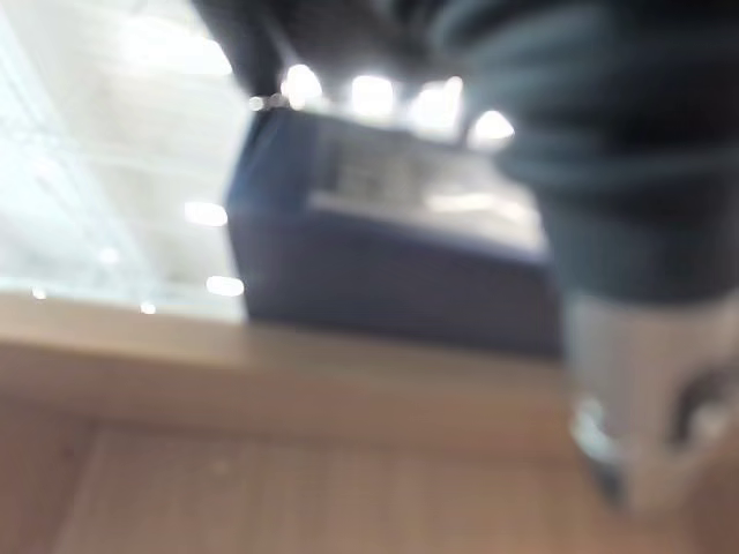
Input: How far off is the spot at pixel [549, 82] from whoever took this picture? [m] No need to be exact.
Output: 0.06 metres
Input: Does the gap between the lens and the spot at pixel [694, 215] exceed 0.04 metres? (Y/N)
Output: Y
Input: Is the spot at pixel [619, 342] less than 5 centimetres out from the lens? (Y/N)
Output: N
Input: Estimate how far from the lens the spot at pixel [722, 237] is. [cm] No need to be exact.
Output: 7 centimetres
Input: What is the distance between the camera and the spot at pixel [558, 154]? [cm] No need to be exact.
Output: 7 centimetres
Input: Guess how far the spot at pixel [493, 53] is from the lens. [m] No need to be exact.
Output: 0.06 metres
